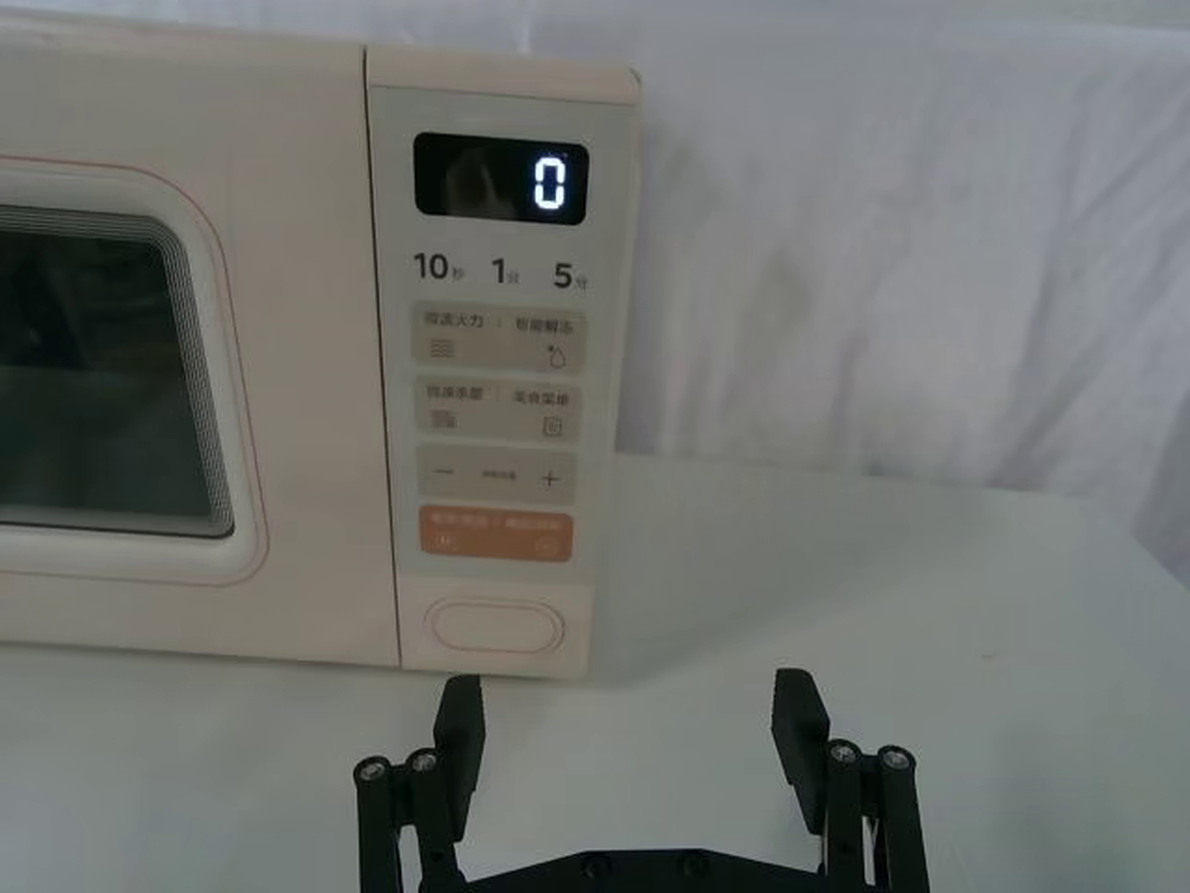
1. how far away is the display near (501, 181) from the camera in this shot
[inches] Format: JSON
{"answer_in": 10}
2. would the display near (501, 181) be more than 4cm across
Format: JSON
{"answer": false}
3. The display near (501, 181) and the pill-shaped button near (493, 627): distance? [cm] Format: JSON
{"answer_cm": 20}
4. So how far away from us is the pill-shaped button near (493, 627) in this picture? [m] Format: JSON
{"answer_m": 0.34}
